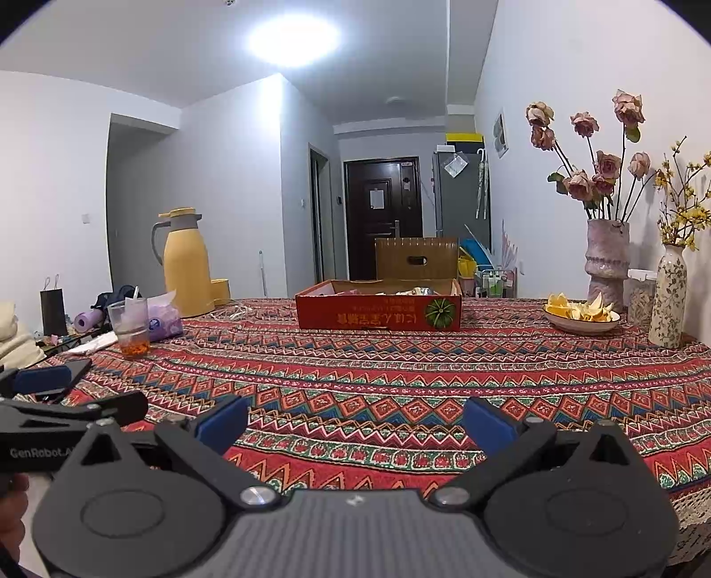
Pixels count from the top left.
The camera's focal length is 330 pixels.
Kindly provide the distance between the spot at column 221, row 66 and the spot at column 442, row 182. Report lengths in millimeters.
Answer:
2518 mm
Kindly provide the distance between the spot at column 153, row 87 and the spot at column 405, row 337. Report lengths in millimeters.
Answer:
3644 mm
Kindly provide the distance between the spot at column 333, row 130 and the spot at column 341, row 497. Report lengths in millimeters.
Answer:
5309 mm
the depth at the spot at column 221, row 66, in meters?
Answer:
2.251 m
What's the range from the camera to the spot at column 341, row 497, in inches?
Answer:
2.2 in
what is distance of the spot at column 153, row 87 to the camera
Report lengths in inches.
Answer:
88.2 in
